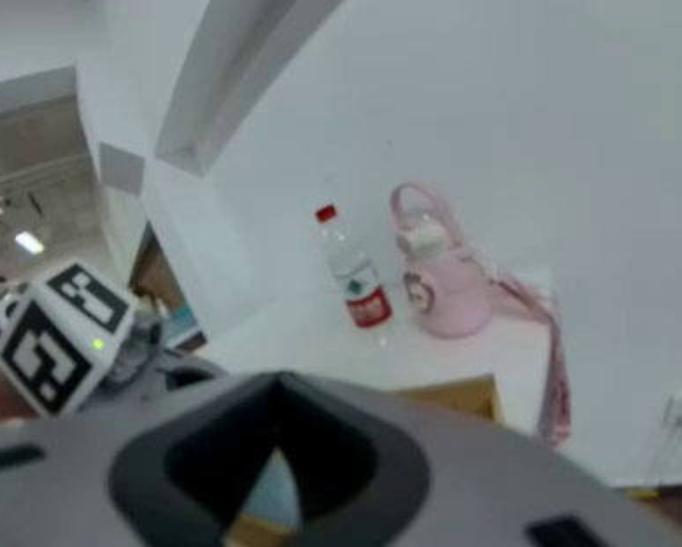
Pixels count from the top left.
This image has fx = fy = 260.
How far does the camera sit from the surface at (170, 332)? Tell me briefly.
1.299 m, roughly.

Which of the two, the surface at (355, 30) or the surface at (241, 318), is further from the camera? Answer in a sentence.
The surface at (241, 318) lies farther out.

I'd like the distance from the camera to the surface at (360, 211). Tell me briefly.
Roughly 0.585 m.

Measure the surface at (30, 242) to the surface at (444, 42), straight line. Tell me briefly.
About 6.101 m.

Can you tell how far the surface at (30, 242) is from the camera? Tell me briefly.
About 2.688 m from the camera.

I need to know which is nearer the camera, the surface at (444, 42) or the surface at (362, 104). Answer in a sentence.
The surface at (444, 42) is in front.

